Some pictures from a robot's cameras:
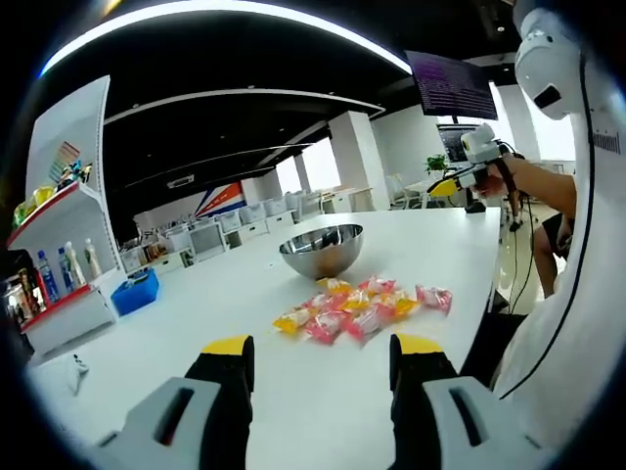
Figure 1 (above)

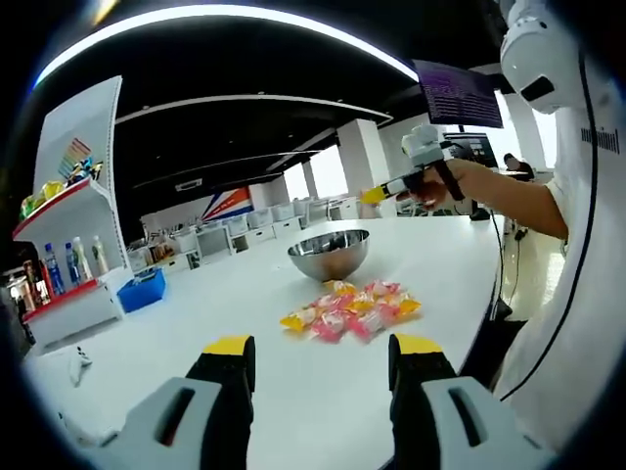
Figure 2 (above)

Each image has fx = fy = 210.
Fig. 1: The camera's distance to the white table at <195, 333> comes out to 0.337m.
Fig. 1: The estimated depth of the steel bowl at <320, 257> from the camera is 0.390m.
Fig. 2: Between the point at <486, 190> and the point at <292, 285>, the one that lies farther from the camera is the point at <292, 285>.
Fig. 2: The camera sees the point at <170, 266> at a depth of 1.877m.
